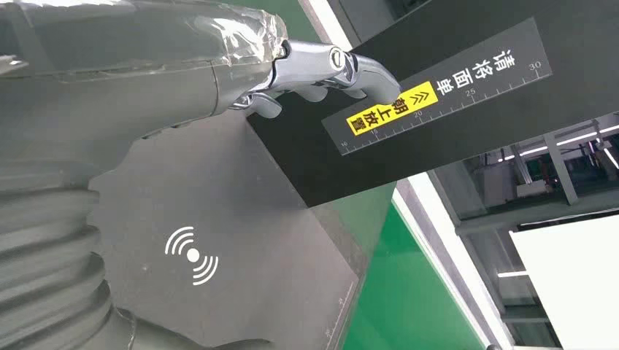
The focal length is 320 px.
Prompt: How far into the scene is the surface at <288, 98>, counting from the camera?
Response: 351 mm

